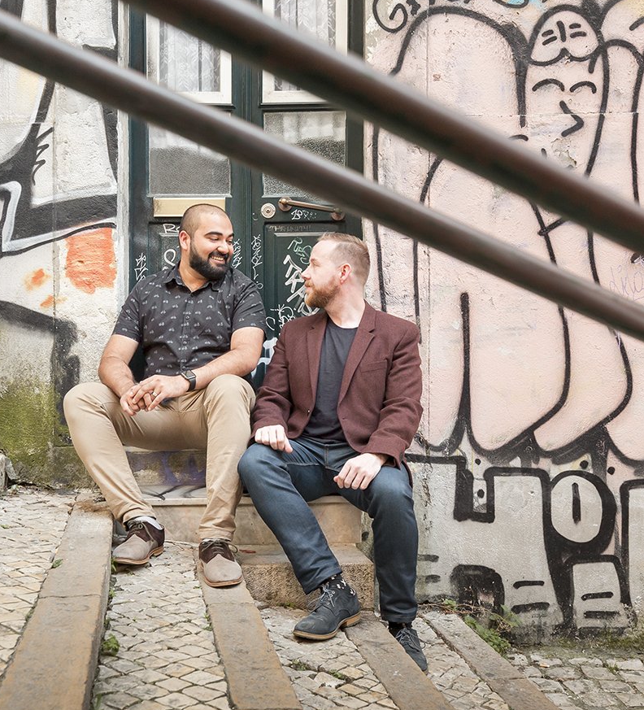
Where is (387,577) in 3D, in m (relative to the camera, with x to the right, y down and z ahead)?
(0.25, 0.86, 3.68)

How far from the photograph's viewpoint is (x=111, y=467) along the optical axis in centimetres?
393

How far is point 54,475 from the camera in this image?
4.66 metres

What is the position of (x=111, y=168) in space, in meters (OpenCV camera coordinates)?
(-1.08, -0.95, 4.64)

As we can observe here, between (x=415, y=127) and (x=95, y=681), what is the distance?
2.15m

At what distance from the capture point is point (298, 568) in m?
3.55

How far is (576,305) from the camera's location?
1.00m

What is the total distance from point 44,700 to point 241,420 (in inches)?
76.4

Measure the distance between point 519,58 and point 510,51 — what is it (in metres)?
0.06

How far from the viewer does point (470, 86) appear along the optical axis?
4.77m

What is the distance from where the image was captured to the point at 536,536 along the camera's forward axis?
487 centimetres

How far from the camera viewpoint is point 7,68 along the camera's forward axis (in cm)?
463

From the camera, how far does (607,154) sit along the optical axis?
15.7ft

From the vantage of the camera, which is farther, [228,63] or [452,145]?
[228,63]

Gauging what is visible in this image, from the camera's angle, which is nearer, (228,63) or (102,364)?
(102,364)

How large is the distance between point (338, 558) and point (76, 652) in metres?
1.58

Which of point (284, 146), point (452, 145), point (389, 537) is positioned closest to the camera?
point (452, 145)

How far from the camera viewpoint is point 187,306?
4297 millimetres

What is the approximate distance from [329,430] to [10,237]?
6.49 ft

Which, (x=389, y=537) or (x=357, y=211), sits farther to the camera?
(x=389, y=537)

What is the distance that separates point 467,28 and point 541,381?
6.09 feet

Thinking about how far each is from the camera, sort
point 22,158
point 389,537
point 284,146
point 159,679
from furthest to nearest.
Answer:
point 22,158 → point 389,537 → point 159,679 → point 284,146

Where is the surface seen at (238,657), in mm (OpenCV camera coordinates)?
(-250, 889, 2763)
